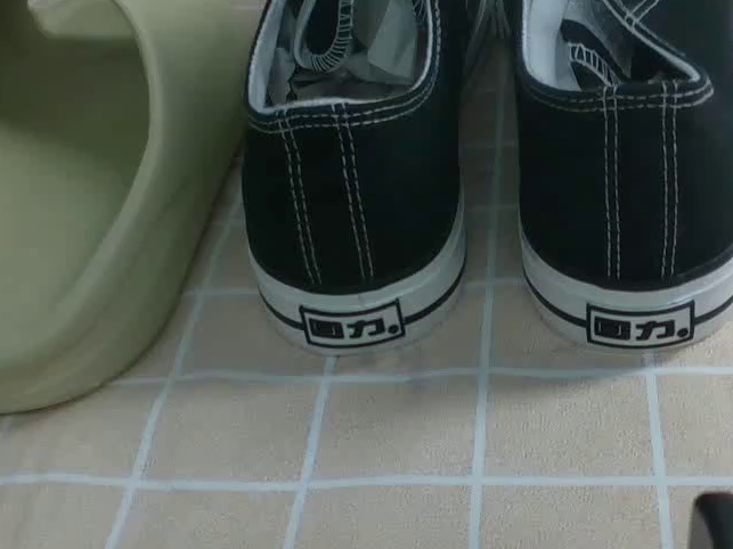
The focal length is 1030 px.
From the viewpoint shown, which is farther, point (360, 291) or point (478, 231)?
point (478, 231)

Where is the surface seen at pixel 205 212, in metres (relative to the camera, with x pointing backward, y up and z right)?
(-0.371, 0.022, -0.056)

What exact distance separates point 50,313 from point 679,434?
183mm

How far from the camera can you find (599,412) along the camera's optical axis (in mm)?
286

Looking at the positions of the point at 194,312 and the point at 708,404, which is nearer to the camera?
the point at 708,404

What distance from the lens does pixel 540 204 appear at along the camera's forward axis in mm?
286

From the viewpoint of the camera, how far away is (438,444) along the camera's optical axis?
0.942ft

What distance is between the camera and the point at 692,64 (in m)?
0.259

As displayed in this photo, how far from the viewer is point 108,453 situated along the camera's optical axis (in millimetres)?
304

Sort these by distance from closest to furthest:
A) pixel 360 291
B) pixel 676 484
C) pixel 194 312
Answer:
1. pixel 676 484
2. pixel 360 291
3. pixel 194 312

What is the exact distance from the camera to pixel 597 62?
269 millimetres

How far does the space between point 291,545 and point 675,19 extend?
6.65 inches

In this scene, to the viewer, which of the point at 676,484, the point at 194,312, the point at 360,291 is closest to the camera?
the point at 676,484

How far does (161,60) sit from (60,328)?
0.108m

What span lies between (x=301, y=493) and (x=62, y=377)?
0.275 ft

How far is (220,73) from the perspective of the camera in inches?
15.82

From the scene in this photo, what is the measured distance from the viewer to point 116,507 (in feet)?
0.949

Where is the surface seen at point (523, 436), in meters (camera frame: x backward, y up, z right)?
(-0.284, -0.045, 0.044)

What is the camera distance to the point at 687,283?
0.282 meters

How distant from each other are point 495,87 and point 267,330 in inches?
6.04

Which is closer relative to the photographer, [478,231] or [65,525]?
[65,525]

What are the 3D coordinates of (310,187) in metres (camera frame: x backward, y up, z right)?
(-0.284, 0.024, -0.015)

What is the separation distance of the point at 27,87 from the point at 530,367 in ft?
0.800
